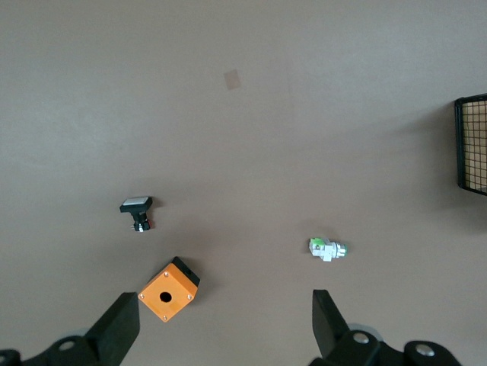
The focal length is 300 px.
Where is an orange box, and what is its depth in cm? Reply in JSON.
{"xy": [171, 290], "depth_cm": 51.8}
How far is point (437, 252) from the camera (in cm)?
55.6
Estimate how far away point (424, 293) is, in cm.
57.4
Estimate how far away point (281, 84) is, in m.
0.502
